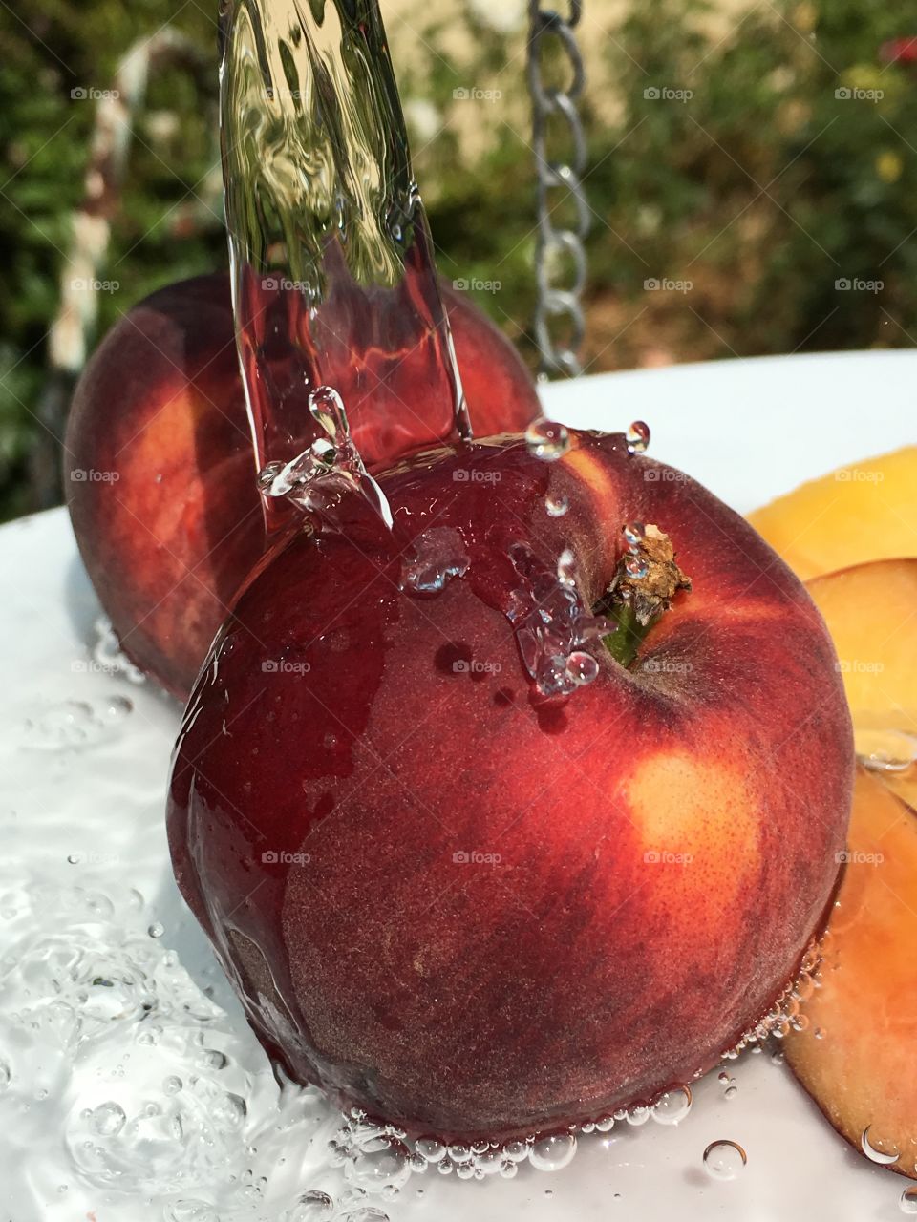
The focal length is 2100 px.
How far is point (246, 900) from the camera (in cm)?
20.2
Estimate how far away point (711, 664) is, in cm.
20.4
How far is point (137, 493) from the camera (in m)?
0.262
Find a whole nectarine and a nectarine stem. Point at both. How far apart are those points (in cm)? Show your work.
Whole nectarine: pixel (511, 795), depth ≈ 19.1 cm
Nectarine stem: pixel (640, 589), depth ≈ 20.6 cm
Offset across the image ≈ 2.3 cm
Depth offset = 20.6 − 19.1 = 1.5 cm
Distance = √(offset across the image² + depth offset²) = √(2.3² + 1.5²) = 2.7 cm
